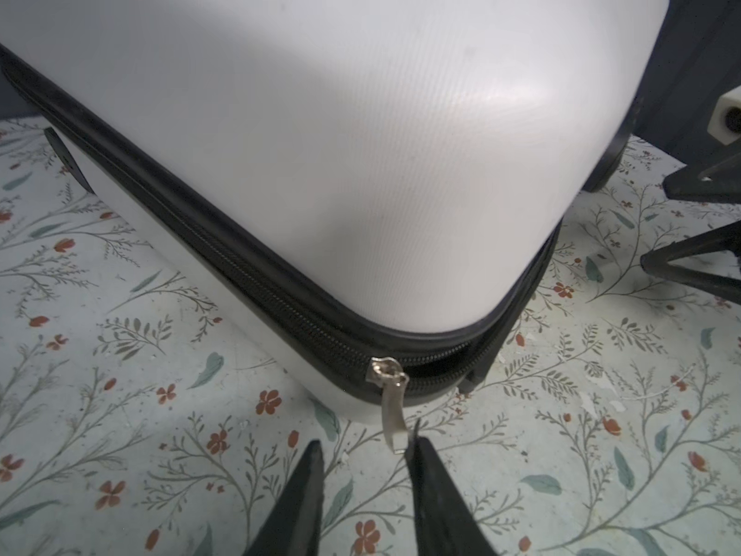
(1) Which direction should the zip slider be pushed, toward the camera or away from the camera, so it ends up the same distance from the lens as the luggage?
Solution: toward the camera
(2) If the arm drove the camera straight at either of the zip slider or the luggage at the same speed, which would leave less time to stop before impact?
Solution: the luggage
